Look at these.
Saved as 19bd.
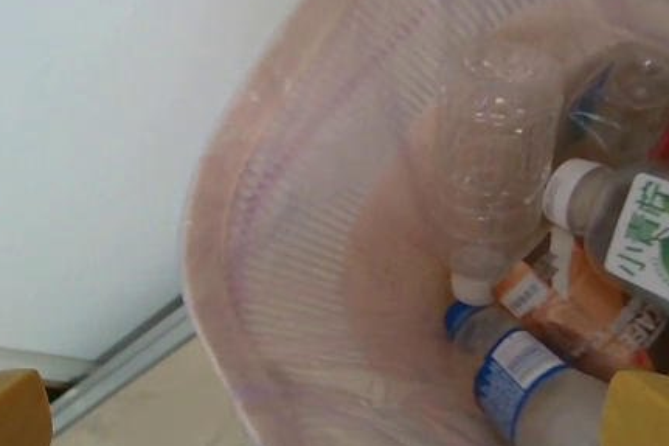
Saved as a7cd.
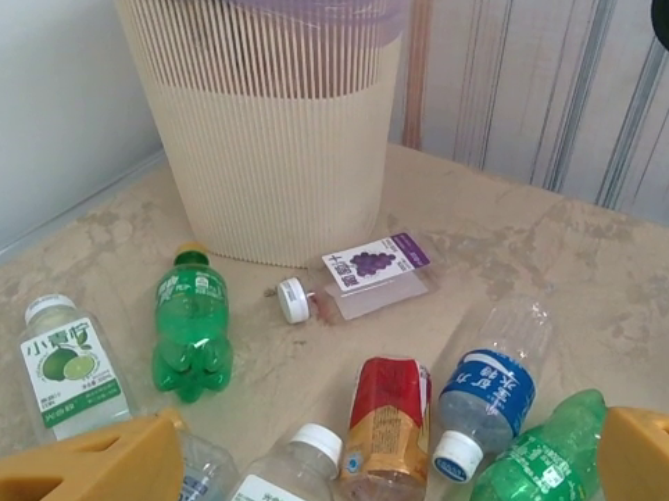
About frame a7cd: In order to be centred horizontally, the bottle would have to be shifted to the left.
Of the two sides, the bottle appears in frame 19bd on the right.
